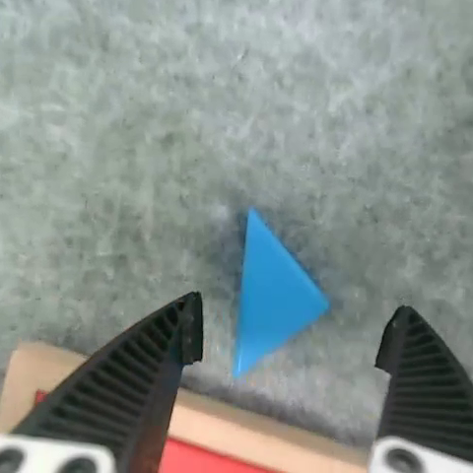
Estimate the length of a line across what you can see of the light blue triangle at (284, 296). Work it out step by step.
Actual size ~ 2.5 cm
Opposite edges: (240, 292), (328, 300)
Apparent size = sqrt((328 - 240)**2 + (300 - 292)**2) = 88 px
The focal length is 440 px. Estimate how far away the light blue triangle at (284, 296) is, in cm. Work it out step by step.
Depth = focal length * actual size / apparent size = 440 * 2.5 / 88 = 12.5 cm
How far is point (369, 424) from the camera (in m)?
0.135
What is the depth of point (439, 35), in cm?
11.9
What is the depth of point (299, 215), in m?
0.127
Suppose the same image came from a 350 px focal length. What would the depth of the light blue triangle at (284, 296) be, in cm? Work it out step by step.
Depth = focal length * actual size / apparent size = 350 * 2.5 / 88 = 9.9 cm
